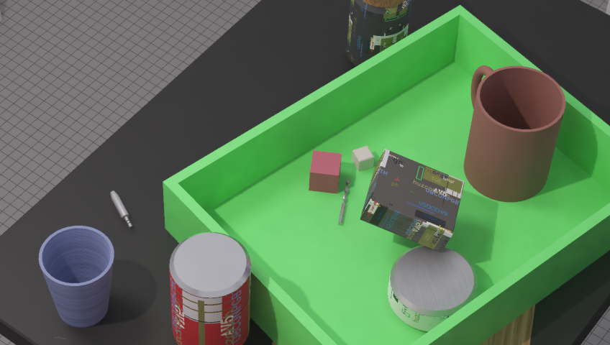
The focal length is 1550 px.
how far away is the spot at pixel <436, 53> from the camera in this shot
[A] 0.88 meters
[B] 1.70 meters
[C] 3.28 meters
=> B
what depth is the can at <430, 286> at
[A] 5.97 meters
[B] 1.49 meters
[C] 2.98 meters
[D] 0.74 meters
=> B
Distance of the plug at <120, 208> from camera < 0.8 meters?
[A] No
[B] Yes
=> A
